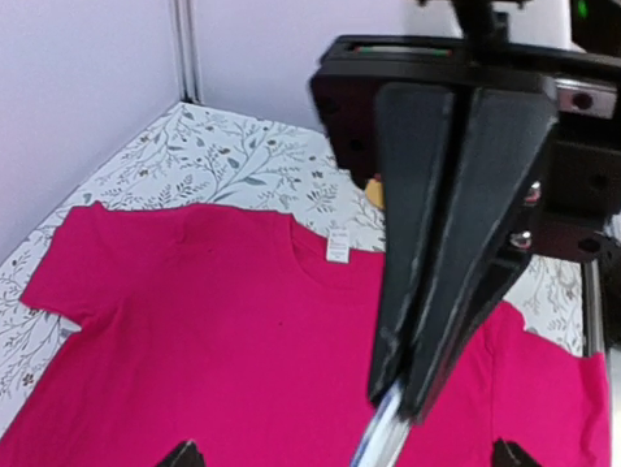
**Question:** Pick the nearer of the spot at pixel (x=439, y=193) and the spot at pixel (x=482, y=452).
**Answer:** spot at pixel (x=439, y=193)

**Question:** How far is the spot at pixel (x=4, y=137) located from the spot at pixel (x=326, y=297) in inches?
**Answer:** 17.6

**Question:** The spot at pixel (x=480, y=444) to the spot at pixel (x=389, y=250), how far in inches?
**Answer:** 13.6

**Question:** I need to know: is the spot at pixel (x=389, y=250) nearer the camera than the spot at pixel (x=326, y=297) is? Answer yes or no.
**Answer:** Yes.

**Question:** closest to cam between the spot at pixel (x=413, y=294) and the spot at pixel (x=4, y=137)?
**Answer:** spot at pixel (x=413, y=294)

**Question:** Find the depth of the spot at pixel (x=480, y=444). (in inches)
**Answer:** 13.9

